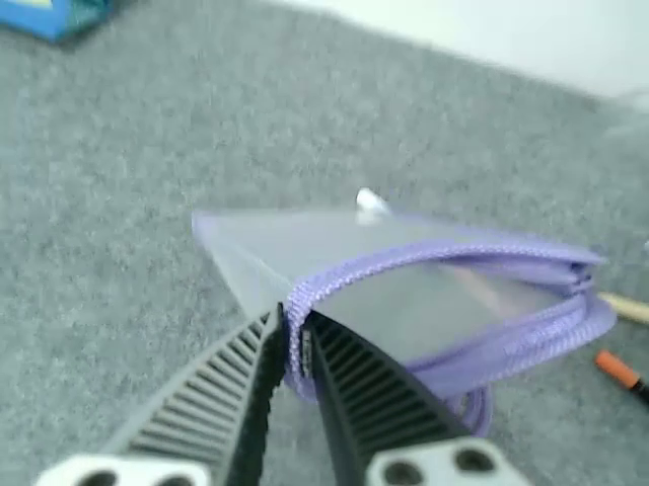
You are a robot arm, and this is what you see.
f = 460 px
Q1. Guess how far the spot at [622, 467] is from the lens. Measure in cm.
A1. 27.4

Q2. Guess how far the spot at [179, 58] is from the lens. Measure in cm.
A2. 39.4

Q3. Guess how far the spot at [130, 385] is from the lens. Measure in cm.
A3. 25.3

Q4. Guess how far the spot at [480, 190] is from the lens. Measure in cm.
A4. 37.0

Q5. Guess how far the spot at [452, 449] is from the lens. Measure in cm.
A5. 7.4

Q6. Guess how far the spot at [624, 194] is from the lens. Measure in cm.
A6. 39.4

